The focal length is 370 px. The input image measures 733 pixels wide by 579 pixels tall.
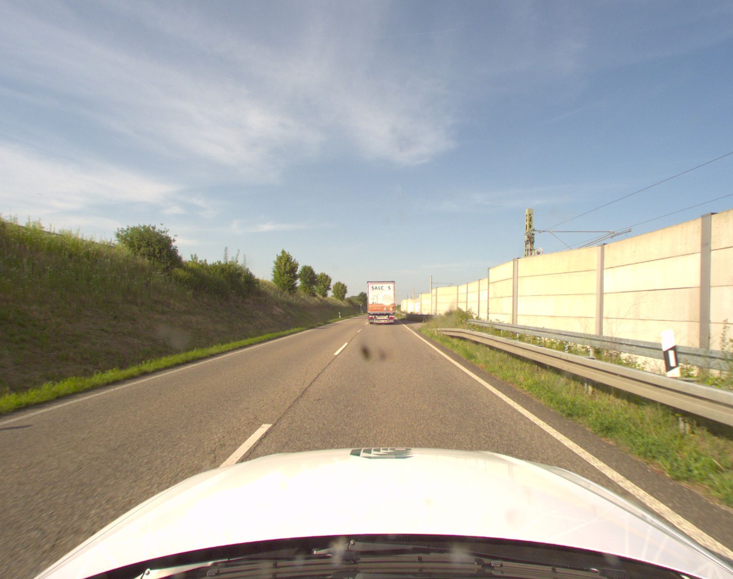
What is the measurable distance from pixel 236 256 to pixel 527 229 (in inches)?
911

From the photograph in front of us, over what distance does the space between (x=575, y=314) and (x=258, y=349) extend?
45.1 feet

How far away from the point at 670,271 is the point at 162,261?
82.2 feet

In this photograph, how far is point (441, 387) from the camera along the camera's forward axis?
705 cm

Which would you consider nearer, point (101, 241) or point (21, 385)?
point (21, 385)

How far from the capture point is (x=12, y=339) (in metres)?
9.73

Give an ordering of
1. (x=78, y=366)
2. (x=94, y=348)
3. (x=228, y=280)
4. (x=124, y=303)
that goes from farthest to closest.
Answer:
(x=228, y=280) > (x=124, y=303) > (x=94, y=348) > (x=78, y=366)

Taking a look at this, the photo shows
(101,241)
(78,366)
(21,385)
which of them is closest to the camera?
(21,385)

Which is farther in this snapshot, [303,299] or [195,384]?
[303,299]

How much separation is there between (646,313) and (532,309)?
5889 millimetres

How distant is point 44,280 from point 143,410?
11439mm

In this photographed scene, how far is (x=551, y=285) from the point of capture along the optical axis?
59.0ft

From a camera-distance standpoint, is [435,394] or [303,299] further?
[303,299]

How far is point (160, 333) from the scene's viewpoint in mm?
15725

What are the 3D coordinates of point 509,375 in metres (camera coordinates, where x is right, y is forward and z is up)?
(2.99, 7.67, -1.78)

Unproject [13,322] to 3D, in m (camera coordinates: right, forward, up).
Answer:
(-9.69, 10.52, -0.90)

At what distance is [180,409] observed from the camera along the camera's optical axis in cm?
573

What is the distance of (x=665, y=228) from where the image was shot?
475 inches

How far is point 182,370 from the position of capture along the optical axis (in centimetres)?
942

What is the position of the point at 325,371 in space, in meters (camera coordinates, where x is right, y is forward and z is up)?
(-0.99, 9.12, -1.99)

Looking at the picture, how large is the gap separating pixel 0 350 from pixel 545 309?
19.7m

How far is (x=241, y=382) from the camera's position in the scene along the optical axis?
791cm

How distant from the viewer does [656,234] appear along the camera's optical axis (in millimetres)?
12471
